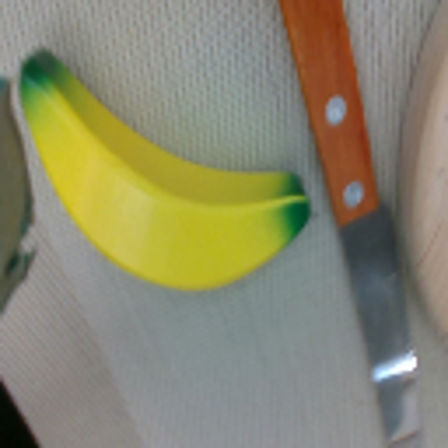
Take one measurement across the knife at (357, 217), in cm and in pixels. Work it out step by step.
Physical size: about 1.8 cm
Edge pixels: (337, 222), (388, 210)
Size in the image = sqrt((388 - 337)^2 + (222 - 210)^2) = 52 px
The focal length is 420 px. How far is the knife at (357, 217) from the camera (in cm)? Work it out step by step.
Depth = focal length * physical size / size in the image = 420 * 1.8 / 52 = 14.5 cm
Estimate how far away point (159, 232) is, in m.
0.123
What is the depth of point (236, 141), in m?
0.143
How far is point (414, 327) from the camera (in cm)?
16.3
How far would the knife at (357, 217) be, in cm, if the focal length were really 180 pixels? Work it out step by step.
Depth = focal length * physical size / size in the image = 180 * 1.8 / 52 = 6.2 cm
